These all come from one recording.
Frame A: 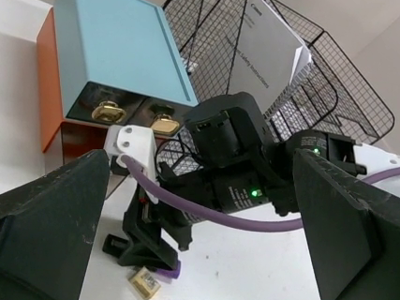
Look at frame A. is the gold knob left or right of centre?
Left.
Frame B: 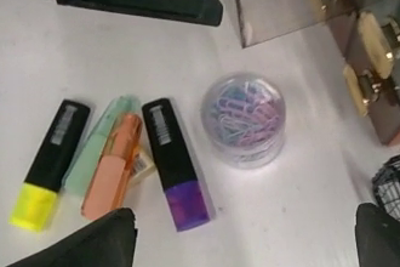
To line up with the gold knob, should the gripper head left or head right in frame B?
Right.
